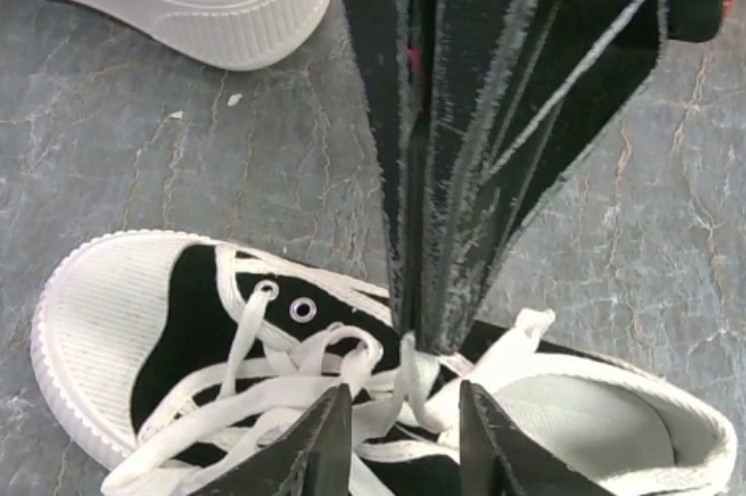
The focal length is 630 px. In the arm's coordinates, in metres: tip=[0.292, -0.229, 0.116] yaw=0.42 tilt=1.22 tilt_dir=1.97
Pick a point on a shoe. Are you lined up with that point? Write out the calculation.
Shoe: pixel (234, 2)
Going straight down, the gripper lands at: (396, 428)
Error right in the image ≈ -0.067 m
Error up in the image ≈ 0.178 m
Image right, in the arm's axes = (cos(yaw), sin(yaw)) = (cos(0.42), sin(0.42)) = (0.913, 0.408)
Image up, in the arm's axes = (-sin(yaw), cos(yaw)) = (-0.408, 0.913)
Move = error right × image right + error up × image up = -0.067 × (0.913, 0.408) + 0.178 × (-0.408, 0.913) = (-0.134, 0.135) m
New position = tip + move = (0.292, -0.229) + (-0.134, 0.135) = (0.158, -0.094) m
Distance to move = √((-0.134)² + 0.135²) = 0.190 m
Lined up (within 0.02 m)? 0.190 ≥ 0.02, so no
